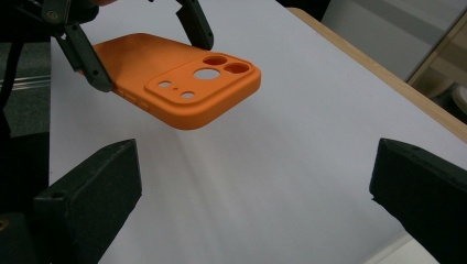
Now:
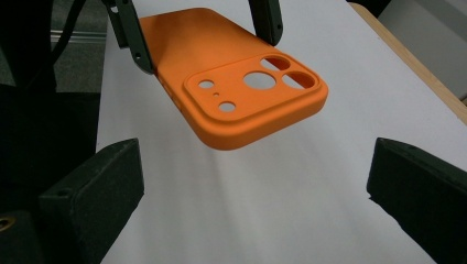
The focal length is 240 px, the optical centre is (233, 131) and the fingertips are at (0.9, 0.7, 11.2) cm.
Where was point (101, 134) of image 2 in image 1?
[53, 162]
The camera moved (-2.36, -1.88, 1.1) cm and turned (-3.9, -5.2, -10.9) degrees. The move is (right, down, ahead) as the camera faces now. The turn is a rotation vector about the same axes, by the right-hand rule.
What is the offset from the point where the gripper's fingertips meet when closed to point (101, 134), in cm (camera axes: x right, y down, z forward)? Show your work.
Same point in image 1: (53, 162)
Lens distortion: small
Without the rotation = (53, 162) rotated by (3.9, 5.2, 10.9) degrees = (84, 114)
Parallax in y = 114 - 134 = -20 px
Pixels from centre = 114 - 131 = -17 px
Depth = (focal length · move down - pixels from centre · move ahead) / parallax = (240 · (-1.88) - (-17) · 1.1) / (-20) = (-451.2 - (-18.7)) / (-20) = -432.5 / (-20) = 21.6 cm
Right of the camera = (x - centre x) · depth / focal length = (101 - 233) · 21.6 / 240 = -11.9 cm
Down from the camera = (y - centre y) · depth / focal length = (134 - 131) · 21.6 / 240 = 0.3 cm
From the fingertips = (right, down, depth) - fingertips = (-11.9, 0.3, 21.6) - (0.9, 0.7, 11.2) = (-12.8, -0.4, 10.4) cm
Between the fingers? no
